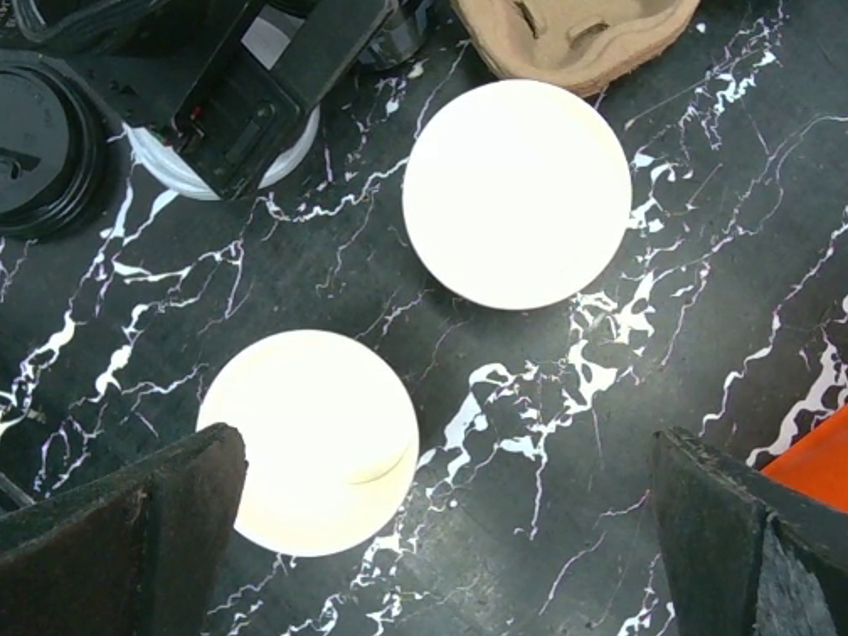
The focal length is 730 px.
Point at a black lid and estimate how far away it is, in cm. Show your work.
Location: (24, 143)
Edges: (23, 64), (23, 238)
Apparent size = 238 - 64 = 174 px
True size: about 8.7 cm
Depth = focal length * true size / apparent size = 730 * 8.7 / 174 = 36.5 cm
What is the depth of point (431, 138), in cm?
28.2
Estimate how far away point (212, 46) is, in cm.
24.4
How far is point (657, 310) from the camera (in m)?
0.370
